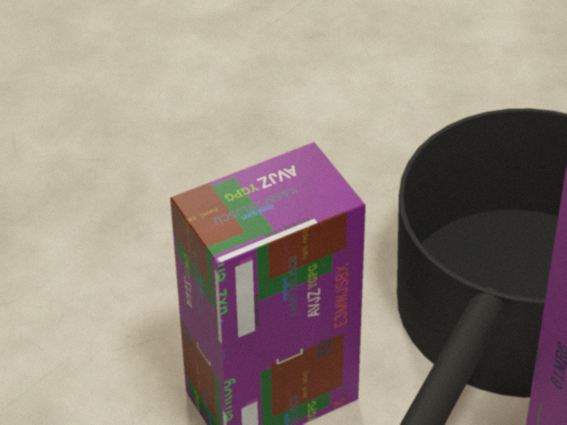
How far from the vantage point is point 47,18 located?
52.40 inches

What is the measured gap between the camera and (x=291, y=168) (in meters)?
0.957

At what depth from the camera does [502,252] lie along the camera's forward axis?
114.7cm

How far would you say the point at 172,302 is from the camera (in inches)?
44.28

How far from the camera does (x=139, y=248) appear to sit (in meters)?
1.159

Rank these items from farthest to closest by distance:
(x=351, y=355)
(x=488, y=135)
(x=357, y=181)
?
(x=357, y=181)
(x=488, y=135)
(x=351, y=355)

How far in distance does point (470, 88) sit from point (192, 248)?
39.7 cm

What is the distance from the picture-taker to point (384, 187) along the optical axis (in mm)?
1197

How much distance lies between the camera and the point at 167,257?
3.781 feet

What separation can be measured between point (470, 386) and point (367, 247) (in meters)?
0.136

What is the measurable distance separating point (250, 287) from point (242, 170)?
0.228 ft

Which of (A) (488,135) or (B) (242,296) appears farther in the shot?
(A) (488,135)

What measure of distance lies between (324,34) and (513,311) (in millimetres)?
381

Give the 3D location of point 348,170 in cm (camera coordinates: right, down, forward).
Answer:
(4.7, -3.0, 121.0)

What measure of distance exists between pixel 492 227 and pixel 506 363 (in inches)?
5.78

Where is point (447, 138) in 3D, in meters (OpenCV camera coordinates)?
(0.108, -0.049, 1.106)

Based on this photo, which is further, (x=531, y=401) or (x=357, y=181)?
(x=357, y=181)

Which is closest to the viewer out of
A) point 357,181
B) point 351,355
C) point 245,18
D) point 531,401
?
point 531,401

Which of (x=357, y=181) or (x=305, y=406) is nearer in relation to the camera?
(x=305, y=406)

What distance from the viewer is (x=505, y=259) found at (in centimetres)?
114.3

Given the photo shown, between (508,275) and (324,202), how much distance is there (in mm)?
237

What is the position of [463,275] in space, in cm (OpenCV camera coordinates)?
(12.1, 4.2, 113.3)

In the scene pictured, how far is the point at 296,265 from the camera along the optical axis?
3.093 ft
